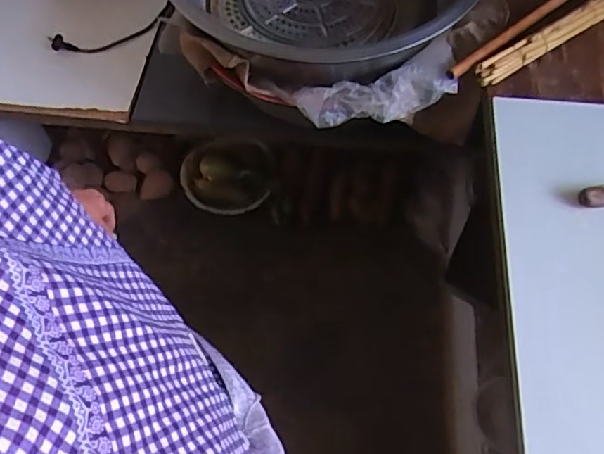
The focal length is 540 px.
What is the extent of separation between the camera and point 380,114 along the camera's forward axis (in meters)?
0.834

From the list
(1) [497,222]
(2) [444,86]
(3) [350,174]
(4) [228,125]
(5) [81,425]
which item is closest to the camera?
(5) [81,425]

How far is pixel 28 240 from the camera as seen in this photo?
214 mm

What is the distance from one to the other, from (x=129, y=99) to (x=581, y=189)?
0.872 m

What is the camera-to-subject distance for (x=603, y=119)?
2.404 feet

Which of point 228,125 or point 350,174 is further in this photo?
point 350,174

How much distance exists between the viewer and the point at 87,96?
1.117 m

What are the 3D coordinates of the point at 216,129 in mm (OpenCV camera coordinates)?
(-169, -194, 1069)

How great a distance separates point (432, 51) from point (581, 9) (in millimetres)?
241

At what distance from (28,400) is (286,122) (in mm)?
896

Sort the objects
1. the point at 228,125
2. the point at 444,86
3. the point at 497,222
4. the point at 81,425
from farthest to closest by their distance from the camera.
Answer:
the point at 228,125 → the point at 444,86 → the point at 497,222 → the point at 81,425

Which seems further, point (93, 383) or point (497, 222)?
point (497, 222)

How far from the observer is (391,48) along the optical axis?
2.579 feet

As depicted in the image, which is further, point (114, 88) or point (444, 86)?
point (114, 88)

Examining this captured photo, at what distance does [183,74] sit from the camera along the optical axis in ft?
3.304

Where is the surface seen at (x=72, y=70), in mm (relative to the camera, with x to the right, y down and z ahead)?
(-493, -337, 1157)

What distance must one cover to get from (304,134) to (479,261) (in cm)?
43.4

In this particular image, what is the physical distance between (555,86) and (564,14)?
0.117 meters

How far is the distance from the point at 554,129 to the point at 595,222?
0.441 feet

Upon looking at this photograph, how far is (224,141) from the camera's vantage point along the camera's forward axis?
62.07 inches

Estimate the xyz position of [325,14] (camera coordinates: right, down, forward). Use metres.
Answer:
(0.042, -0.388, 0.988)

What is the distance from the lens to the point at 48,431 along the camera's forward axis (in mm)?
161

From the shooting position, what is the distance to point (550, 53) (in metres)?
0.841
